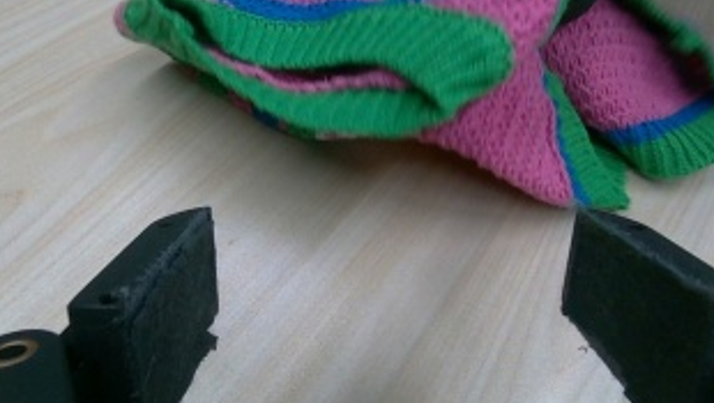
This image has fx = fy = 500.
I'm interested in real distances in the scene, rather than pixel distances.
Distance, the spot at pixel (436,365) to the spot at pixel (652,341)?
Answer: 78 mm
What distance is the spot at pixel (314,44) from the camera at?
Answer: 154 mm
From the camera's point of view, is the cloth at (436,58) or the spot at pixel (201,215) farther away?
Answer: The cloth at (436,58)
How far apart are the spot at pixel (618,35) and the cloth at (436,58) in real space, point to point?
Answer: 104 mm
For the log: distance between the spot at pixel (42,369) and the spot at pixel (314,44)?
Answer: 120 mm
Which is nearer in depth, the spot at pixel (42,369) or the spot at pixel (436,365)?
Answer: The spot at pixel (42,369)
